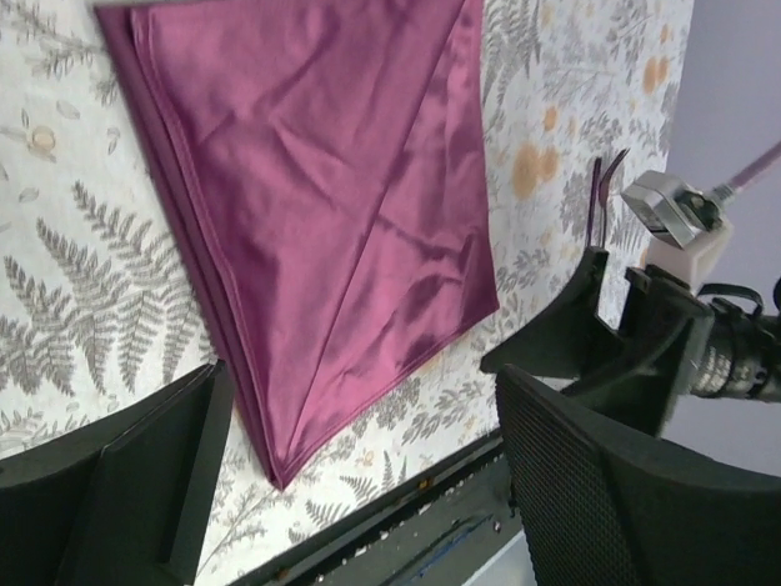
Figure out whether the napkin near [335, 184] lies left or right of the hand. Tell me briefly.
From what I can see, left.
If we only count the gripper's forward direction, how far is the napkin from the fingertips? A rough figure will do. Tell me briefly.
Approx. 0.16 meters.
